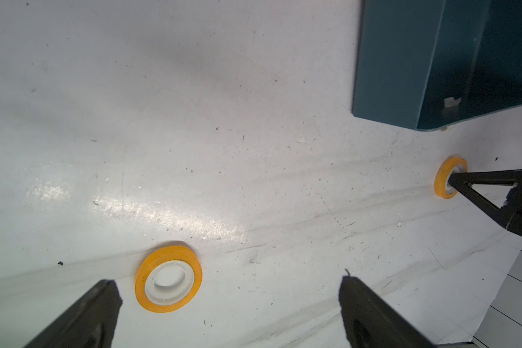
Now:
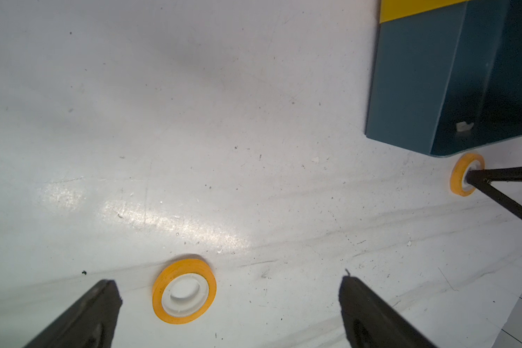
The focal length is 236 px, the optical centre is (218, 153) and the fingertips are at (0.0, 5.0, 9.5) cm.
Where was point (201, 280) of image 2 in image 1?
[186, 267]
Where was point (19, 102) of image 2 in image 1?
out of view
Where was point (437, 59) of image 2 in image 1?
[422, 27]
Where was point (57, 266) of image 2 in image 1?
[30, 257]
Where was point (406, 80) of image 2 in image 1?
[392, 53]
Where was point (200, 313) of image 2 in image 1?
[187, 301]
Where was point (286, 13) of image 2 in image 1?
out of view
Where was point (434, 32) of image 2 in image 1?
out of view
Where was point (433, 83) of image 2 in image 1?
[419, 54]
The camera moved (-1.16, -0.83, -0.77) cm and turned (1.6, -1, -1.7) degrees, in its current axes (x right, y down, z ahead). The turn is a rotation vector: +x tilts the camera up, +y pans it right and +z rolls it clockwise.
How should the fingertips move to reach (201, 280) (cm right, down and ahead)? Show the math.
Same point in image 1: (186, 267)
Lens distortion: small
Corrected for the turn = (186, 267) rotated by (-1.6, 1, 1.7) degrees = (186, 274)
Parallax in x = 186 - 201 = -15 px
Pixels from centre = 186 - 218 = -32 px
Depth = (focal length * move right - pixels from centre * move ahead) / parallax = (236 * (-1.16) - (-32) * (-0.77)) / (-15) = (-273.76 - 24.64) / (-15) = -298.4 / (-15) = 19.9 cm
Right of the camera ~ -1.5 cm
Down from the camera ~ 10.0 cm
Offset = (right, down, depth) - fingertips = (-1.5, 10.0, 19.9) - (0.0, 5.0, 9.5) = (-1.5, 5.0, 10.4) cm
Would closing now pinch that exact spot? no
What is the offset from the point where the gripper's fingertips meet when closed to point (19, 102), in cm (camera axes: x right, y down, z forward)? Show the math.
Same point in image 1: out of view, so can't triangulate
Depth by eye ~ 13.5 cm
Right of the camera ~ -11.4 cm
Down from the camera ~ -2.7 cm
Offset = (right, down, depth) - fingertips = (-11.4, -2.7, 13.5) - (0.0, 5.0, 9.5) = (-11.4, -7.7, 4.0) cm
Would closing now pinch that exact spot? no
